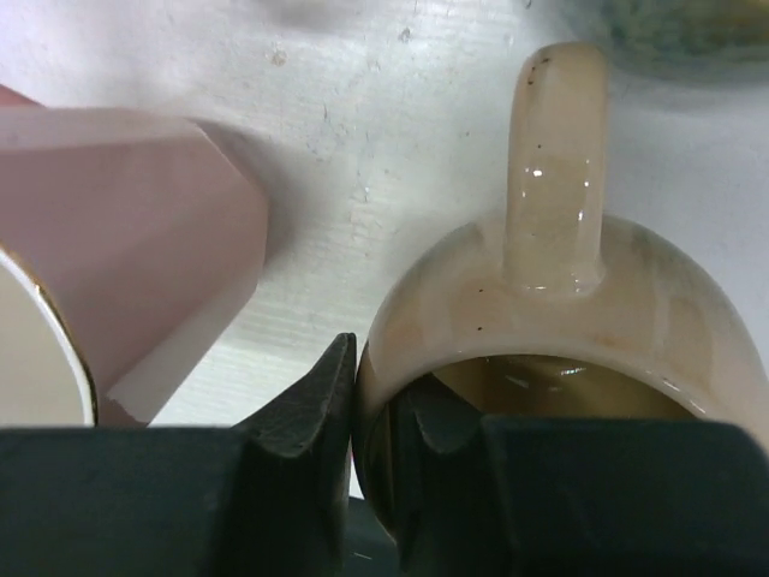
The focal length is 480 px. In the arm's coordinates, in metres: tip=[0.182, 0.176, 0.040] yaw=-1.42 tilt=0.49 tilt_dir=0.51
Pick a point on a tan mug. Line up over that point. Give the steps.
Tan mug: pixel (550, 307)
Where the gripper would land: (392, 295)
Offset right in the image ≈ 0.042 m
Offset up in the image ≈ 0.041 m, after correcting for the viewing angle (in raw pixels, the point is below the landing spot)
Image right, in the arm's axes = (cos(yaw), sin(yaw)) = (cos(-1.42), sin(-1.42)) = (0.150, -0.989)
Image up, in the arm's axes = (-sin(yaw), cos(yaw)) = (0.989, 0.150)
Move = offset right × image right + offset up × image up = 0.042 × (0.150, -0.989) + 0.041 × (0.989, 0.150) = (0.047, -0.035) m
Target = tip + move = (0.182, 0.176) + (0.047, -0.035) = (0.229, 0.141) m
Distance to move = √(0.047² + (-0.035)²) = 0.059 m
Already lined up (within 0.02 m)? 0.059 ≥ 0.02, so no
